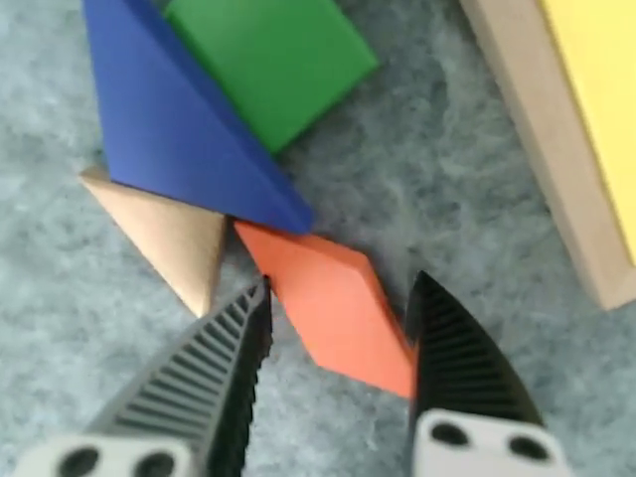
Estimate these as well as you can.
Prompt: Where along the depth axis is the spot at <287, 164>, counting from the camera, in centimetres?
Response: That's 10.2 centimetres.

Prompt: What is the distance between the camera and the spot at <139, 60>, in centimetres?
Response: Depth: 7.8 centimetres.

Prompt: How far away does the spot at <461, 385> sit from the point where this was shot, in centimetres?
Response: Roughly 8.4 centimetres from the viewpoint.

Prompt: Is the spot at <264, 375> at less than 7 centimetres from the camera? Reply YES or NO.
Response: NO

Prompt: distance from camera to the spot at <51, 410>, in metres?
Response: It's 0.141 metres away.

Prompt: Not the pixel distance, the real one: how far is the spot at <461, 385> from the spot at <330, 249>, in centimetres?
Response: Around 3.9 centimetres, point to point.

